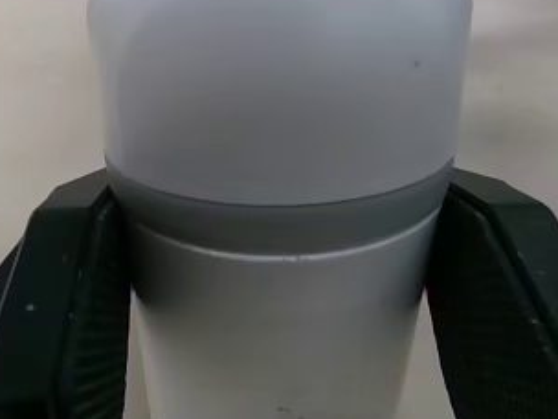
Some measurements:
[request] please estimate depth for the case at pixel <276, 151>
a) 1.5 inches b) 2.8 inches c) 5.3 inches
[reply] b
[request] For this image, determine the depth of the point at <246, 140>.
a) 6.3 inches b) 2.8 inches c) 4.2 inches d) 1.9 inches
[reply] b
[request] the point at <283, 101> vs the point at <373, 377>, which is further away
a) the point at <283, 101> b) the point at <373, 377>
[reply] b
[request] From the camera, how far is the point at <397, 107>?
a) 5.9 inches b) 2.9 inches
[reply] b
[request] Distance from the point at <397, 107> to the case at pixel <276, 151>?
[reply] 0.5 inches
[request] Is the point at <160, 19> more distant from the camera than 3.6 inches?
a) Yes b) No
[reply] b
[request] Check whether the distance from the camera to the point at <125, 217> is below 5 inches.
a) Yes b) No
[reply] a
